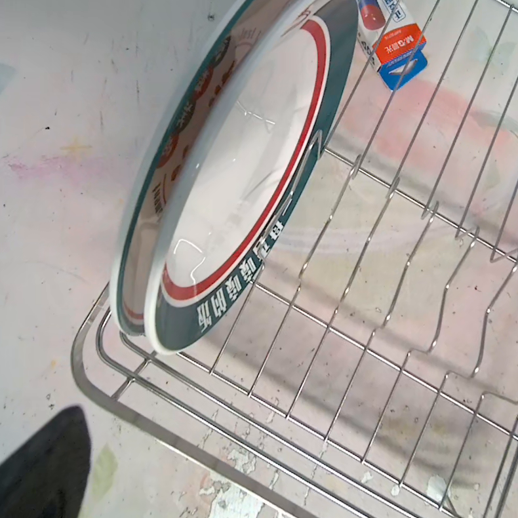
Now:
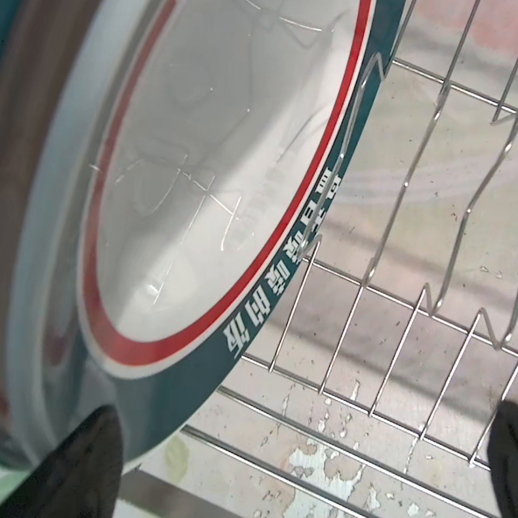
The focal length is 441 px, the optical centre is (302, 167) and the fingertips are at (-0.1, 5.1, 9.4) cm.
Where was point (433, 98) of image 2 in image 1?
[347, 180]
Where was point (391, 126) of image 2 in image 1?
[319, 197]
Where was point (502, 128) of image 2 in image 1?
[393, 208]
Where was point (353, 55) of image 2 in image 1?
[302, 133]
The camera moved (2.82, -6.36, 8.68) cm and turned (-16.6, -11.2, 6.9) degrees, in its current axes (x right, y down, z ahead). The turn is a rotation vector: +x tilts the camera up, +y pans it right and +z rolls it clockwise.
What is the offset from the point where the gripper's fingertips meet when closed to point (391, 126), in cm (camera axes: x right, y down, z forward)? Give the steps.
Match in image 1: (319, 197)
Lens distortion: small, but non-square pixels can throw off triangulation
Estimated depth ≈ 25.4 cm
Right of the camera ≈ 5.2 cm
Down from the camera ≈ -2.2 cm
Offset = (right, down, depth) − fingertips = (5.2, -2.2, 25.4) − (-0.1, 5.1, 9.4) = (5.3, -7.3, 16.0) cm
Between the fingers? no
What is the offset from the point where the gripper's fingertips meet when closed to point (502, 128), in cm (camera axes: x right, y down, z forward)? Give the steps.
Match in image 1: (393, 208)
Lens distortion: small, but non-square pixels can throw off triangulation
Estimated depth ≈ 24.9 cm
Right of the camera ≈ 11.3 cm
Down from the camera ≈ -2.0 cm
Offset = (right, down, depth) − fingertips = (11.3, -2.0, 24.9) − (-0.1, 5.1, 9.4) = (11.4, -7.1, 15.5) cm
Between the fingers? no
